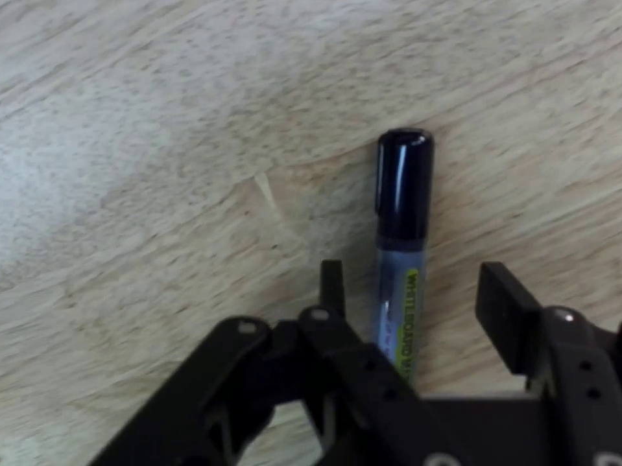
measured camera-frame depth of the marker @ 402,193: 153 mm
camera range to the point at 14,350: 185 mm
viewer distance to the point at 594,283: 182 mm
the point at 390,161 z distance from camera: 152 mm
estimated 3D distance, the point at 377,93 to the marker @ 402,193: 35 mm
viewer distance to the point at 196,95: 159 mm
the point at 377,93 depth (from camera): 159 mm
